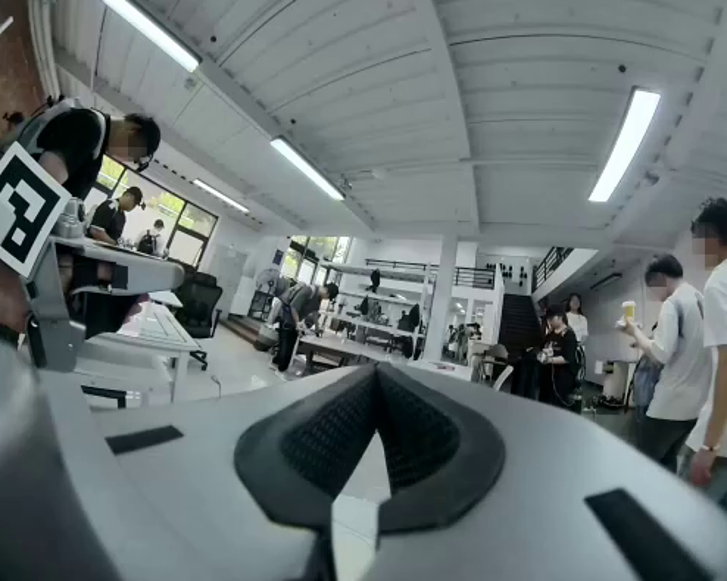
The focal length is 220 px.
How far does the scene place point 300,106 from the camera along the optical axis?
5.654ft

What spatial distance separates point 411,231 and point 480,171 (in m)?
1.661

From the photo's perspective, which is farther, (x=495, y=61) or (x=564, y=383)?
(x=564, y=383)

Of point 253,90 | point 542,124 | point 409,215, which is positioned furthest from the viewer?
point 409,215

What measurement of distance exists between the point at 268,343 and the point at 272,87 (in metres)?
3.642

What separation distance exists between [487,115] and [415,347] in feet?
8.812

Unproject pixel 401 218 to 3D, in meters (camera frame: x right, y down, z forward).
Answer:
(0.636, -1.219, 3.590)

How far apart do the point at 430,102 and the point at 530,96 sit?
0.822 metres

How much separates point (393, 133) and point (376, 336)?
300.0 cm

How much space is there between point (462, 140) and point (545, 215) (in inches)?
72.04

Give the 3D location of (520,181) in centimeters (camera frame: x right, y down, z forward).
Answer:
(174.8, -116.8, 193.5)

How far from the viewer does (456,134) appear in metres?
1.494

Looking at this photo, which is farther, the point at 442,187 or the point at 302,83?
the point at 442,187

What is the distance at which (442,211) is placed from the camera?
301.8 cm

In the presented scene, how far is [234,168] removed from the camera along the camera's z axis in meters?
3.007

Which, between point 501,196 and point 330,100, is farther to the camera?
point 501,196

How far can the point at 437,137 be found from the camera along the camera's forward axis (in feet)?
5.753

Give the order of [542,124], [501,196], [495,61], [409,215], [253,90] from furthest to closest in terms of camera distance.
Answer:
1. [409,215]
2. [501,196]
3. [253,90]
4. [542,124]
5. [495,61]

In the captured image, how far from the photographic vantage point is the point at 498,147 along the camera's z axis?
162.7 centimetres

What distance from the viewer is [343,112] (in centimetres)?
172.4

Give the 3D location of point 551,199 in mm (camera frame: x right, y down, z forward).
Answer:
(2281, -1039, 2015)

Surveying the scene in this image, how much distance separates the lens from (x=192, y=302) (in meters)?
2.412

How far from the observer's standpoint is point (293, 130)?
2.080m
